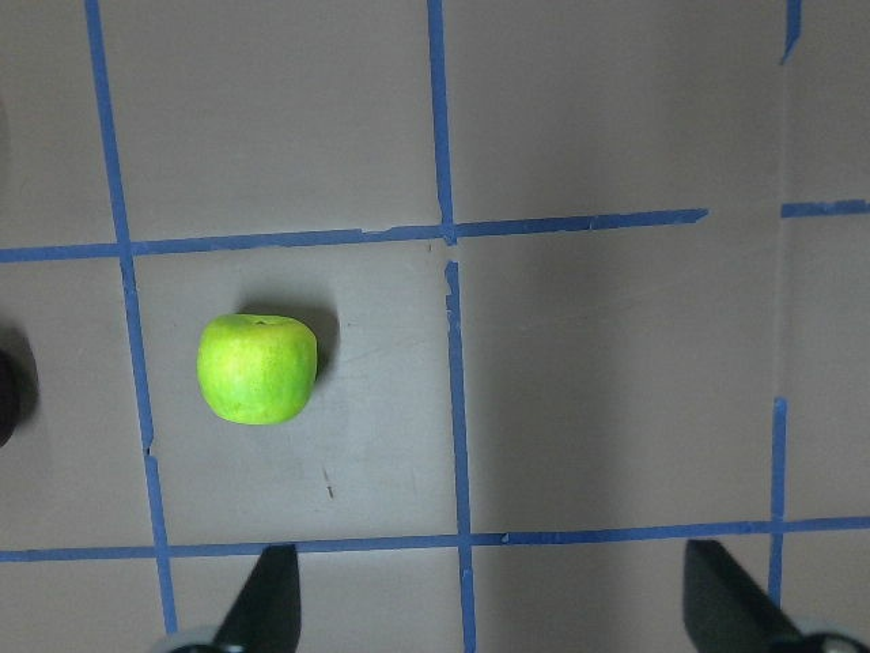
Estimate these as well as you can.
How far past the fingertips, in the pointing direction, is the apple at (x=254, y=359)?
9.4 inches
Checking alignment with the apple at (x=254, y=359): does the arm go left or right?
Left
